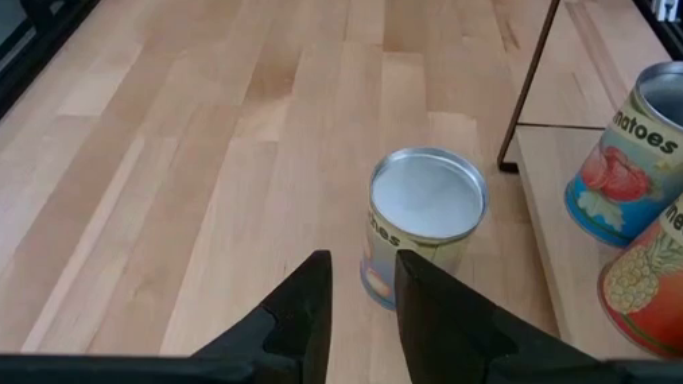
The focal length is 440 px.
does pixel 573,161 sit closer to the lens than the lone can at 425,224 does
no
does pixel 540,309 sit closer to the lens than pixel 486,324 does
no
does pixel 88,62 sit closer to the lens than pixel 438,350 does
no
